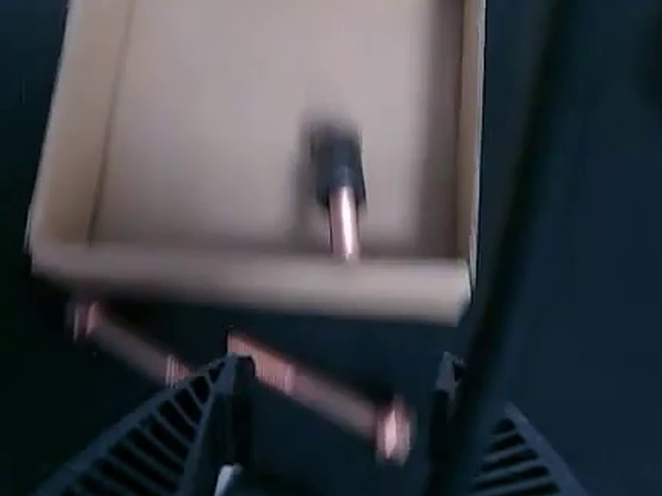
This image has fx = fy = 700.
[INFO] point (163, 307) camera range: 26.6 cm
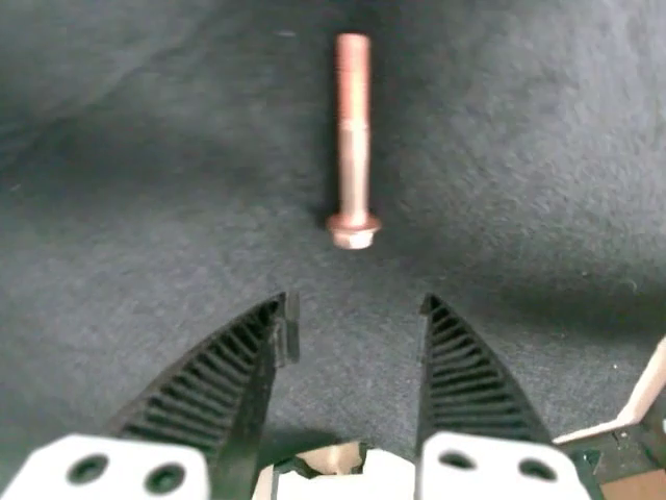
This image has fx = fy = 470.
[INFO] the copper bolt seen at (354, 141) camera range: 15.9 cm
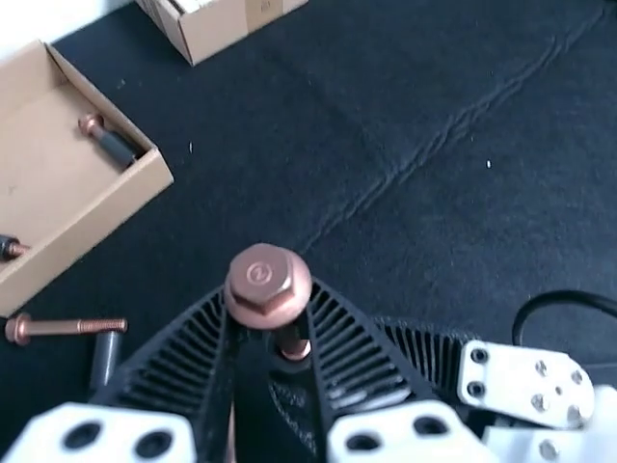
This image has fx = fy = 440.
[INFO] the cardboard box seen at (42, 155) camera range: 31.9 cm
